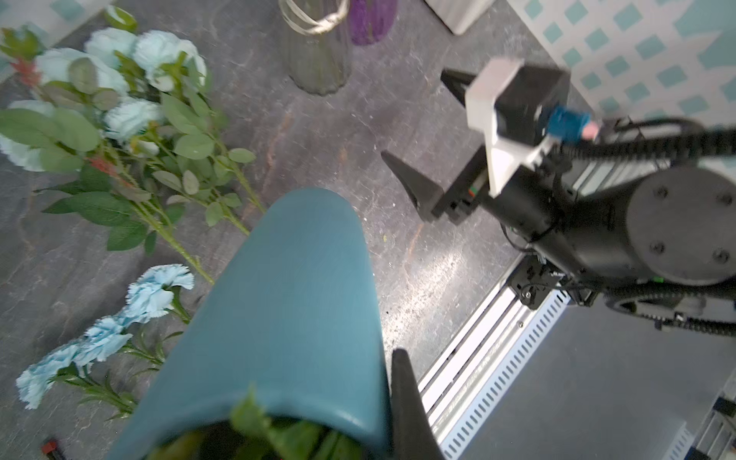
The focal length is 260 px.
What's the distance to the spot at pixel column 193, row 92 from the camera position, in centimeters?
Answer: 31.7 cm.
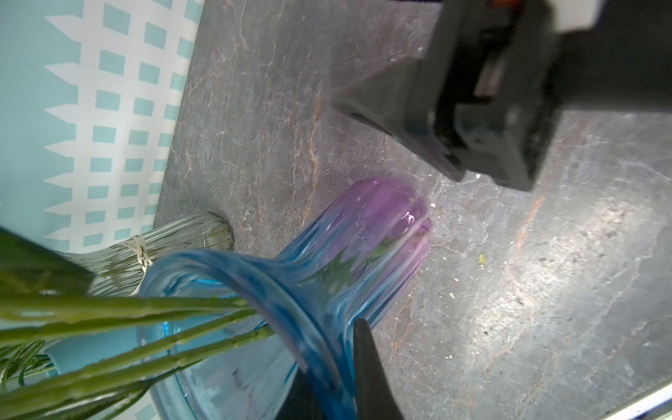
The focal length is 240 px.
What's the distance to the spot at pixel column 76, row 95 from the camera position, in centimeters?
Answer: 36.5 cm.
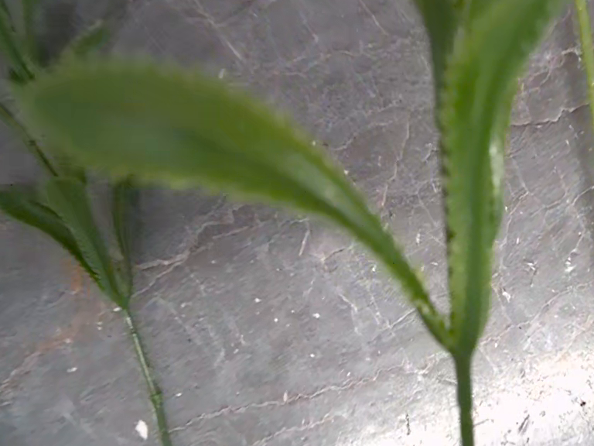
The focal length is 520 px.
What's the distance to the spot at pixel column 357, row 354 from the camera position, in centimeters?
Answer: 20.9 cm.
